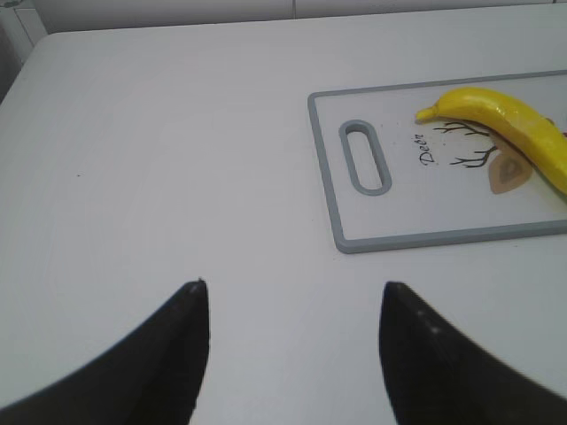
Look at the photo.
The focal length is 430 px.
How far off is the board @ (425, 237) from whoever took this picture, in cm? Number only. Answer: 38.9
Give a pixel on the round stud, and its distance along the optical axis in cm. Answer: not in this picture
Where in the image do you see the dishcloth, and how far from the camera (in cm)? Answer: no dishcloth in this image
